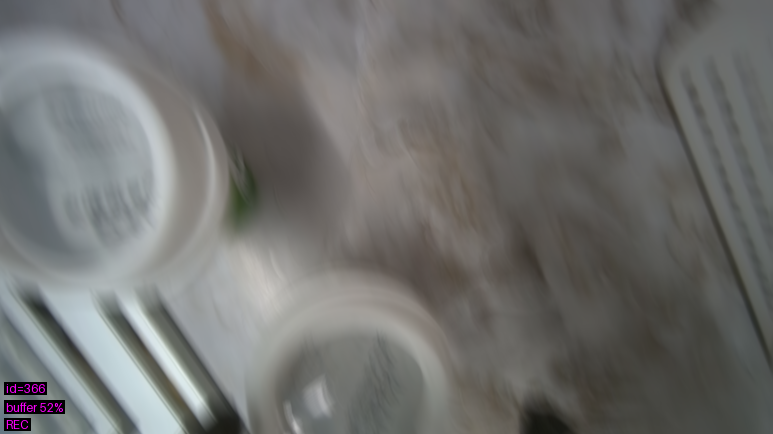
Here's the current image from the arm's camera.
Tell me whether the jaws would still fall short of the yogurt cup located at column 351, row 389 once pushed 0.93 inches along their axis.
no

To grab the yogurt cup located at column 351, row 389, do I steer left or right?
left

